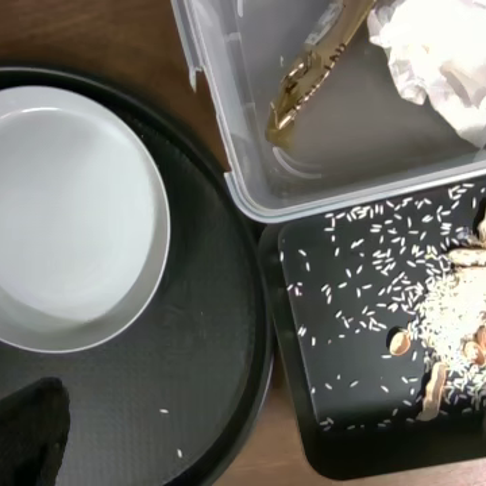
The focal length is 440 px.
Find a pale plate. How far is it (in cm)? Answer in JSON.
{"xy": [42, 213], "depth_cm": 32.5}
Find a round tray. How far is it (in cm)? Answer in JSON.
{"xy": [165, 386], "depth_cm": 33.7}
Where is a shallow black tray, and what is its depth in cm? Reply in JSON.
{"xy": [369, 451], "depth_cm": 31.9}
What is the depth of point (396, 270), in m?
0.314
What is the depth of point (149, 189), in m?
0.316
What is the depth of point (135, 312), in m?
0.311
